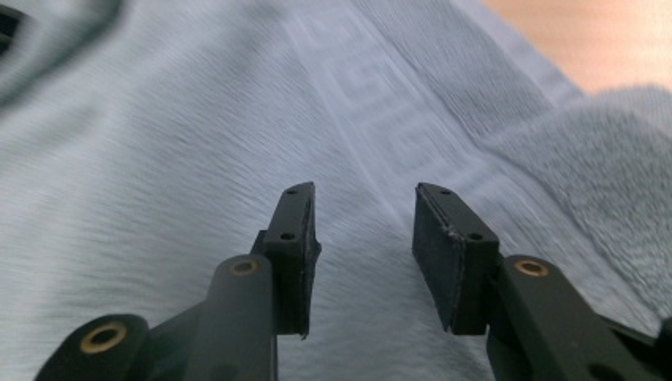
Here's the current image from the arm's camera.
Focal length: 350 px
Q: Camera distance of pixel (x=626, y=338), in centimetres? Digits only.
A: 6.1
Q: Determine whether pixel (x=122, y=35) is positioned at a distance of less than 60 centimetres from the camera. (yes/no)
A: yes
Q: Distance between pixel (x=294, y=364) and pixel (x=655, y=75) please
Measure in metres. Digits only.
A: 0.191
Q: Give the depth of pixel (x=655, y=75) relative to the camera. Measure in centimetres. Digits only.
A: 14.9
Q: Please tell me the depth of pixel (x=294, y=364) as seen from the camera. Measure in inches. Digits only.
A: 4.6
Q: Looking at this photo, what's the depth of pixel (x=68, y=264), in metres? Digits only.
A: 0.160
